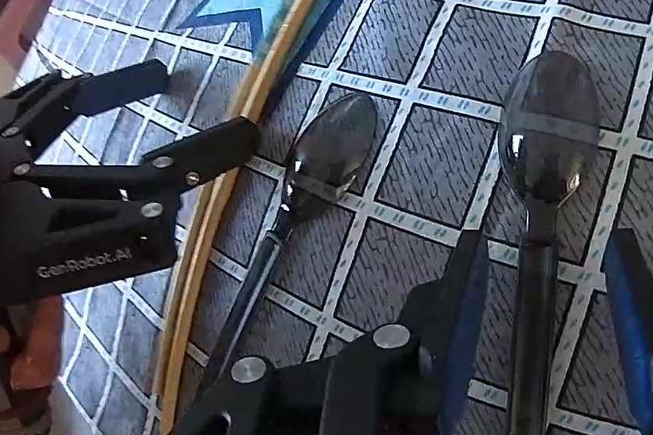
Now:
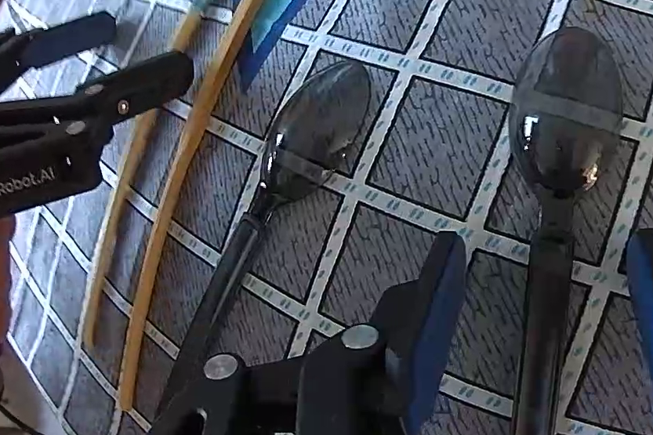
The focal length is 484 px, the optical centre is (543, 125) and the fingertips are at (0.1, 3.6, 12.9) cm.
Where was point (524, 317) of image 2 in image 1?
[515, 315]
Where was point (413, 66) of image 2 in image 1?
[413, 94]
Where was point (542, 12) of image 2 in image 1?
[526, 39]
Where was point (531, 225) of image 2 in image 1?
[519, 231]
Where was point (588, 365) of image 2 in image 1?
[575, 358]
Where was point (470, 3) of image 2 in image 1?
[462, 35]
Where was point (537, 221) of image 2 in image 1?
[525, 227]
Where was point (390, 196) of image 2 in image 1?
[396, 210]
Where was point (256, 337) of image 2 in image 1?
[278, 342]
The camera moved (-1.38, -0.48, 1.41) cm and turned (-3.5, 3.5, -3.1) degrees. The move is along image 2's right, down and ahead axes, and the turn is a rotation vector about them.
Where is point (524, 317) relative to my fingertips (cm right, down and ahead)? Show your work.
Same point in image 1: (515, 315)
Lens distortion: small
Corrected for the turn = (515, 315) rotated by (3.5, -3.5, 3.1) degrees = (477, 280)
Parallax in x = 477 − 524 = -47 px
Pixels from centre = 477 − 543 = -66 px
Depth = (focal length × move right − pixels from centre × move ahead) / parallax = (484 × (-1.38) − (-66) × 1.41) / (-47) = (-667.92 − (-93.06)) / (-47) = -574.86 / (-47) = 12.2 cm
Right of the camera ≈ -0.5 cm
Down from the camera ≈ 5.1 cm
Offset = (right, down, depth) − fingertips = (-0.5, 5.1, 12.2) − (0.1, 3.6, 12.9) = (-0.6, 1.5, -0.7) cm
Is that point where the fingertips would close? maybe
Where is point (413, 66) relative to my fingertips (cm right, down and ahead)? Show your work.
Same point in image 1: (413, 94)
Lens distortion: small
Corrected for the turn = (413, 94) rotated by (3.5, -3.5, 3.1) degrees = (383, 55)
Parallax in x = 383 − 413 = -30 px
Pixels from centre = 383 − 543 = -160 px
Depth = (focal length × move right − pixels from centre × move ahead) / parallax = (484 × (-1.38) − (-160) × 1.41) / (-30) = (-667.92 − (-225.6)) / (-30) = -442.32 / (-30) = 14.7 cm
Right of the camera ≈ -4.1 cm
Down from the camera ≈ -1.9 cm
Offset = (right, down, depth) − fingertips = (-4.1, -1.9, 14.7) − (0.1, 3.6, 12.9) = (-4.2, -5.5, 1.8) cm
Is that point where the fingertips would close? no
